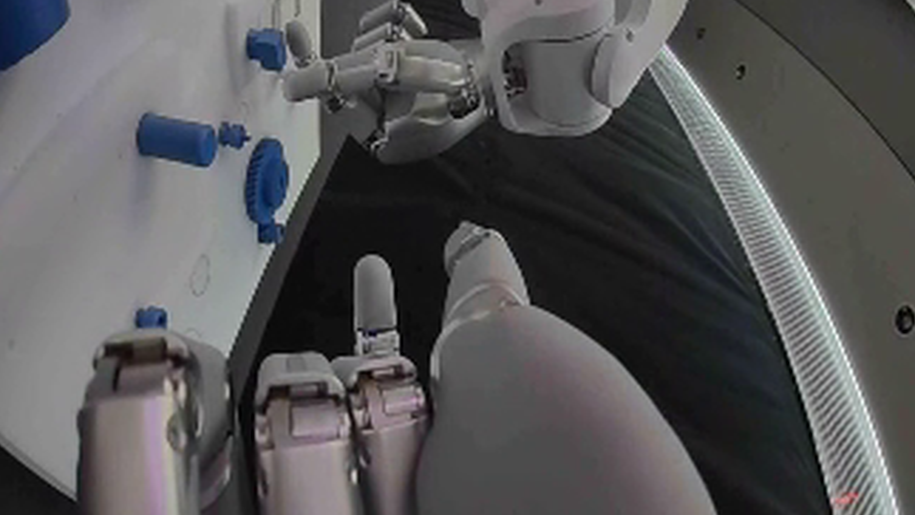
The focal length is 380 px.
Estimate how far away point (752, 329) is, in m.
1.214
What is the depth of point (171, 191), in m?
0.164
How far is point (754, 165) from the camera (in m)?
1.532
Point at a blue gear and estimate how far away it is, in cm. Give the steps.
Location: (267, 176)
Endpoints: (266, 140), (266, 241)
Size in pixels = 241 - 140 = 101 px
True size ≈ 7.4 cm
Distance from the camera = focal length × true size / size in pixels = 380 × 7.4 / 101 = 27.8 cm
